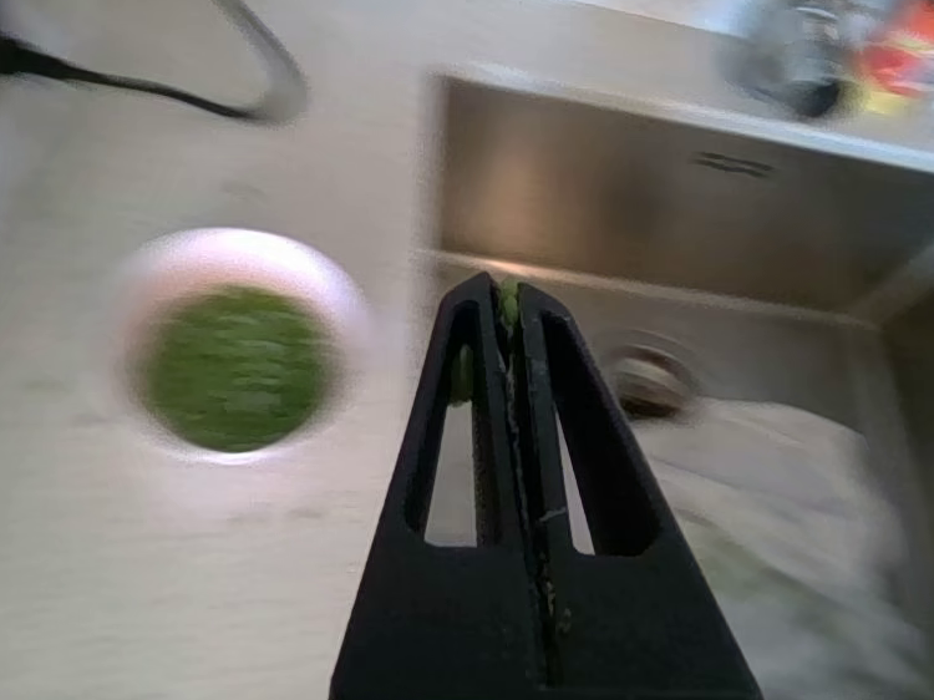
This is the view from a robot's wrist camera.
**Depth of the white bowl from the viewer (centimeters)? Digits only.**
43.2

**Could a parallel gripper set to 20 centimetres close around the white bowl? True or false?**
true

